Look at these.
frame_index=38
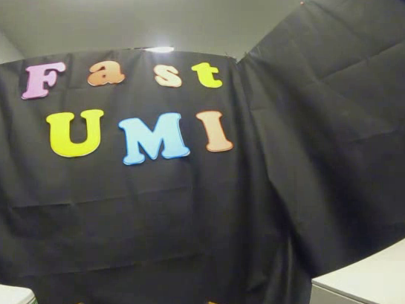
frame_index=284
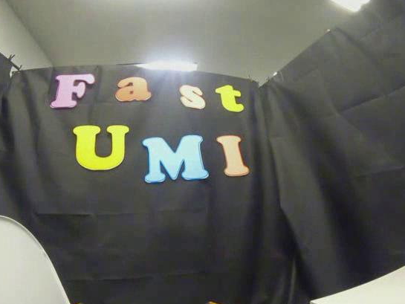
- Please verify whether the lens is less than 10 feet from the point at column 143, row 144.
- Yes
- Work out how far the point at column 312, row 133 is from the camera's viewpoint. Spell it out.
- Four feet
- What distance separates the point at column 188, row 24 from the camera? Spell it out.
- Eight feet
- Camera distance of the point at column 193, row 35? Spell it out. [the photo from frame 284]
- Nine feet
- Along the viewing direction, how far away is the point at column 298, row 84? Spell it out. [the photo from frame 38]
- Four feet
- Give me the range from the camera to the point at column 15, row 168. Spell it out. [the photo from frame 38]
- Three feet
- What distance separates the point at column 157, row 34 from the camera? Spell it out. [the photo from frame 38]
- Nine feet
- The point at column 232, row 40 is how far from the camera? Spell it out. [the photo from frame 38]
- Nine feet
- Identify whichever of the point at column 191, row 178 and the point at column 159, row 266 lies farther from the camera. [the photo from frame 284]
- The point at column 191, row 178
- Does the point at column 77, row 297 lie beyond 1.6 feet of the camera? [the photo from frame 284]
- Yes
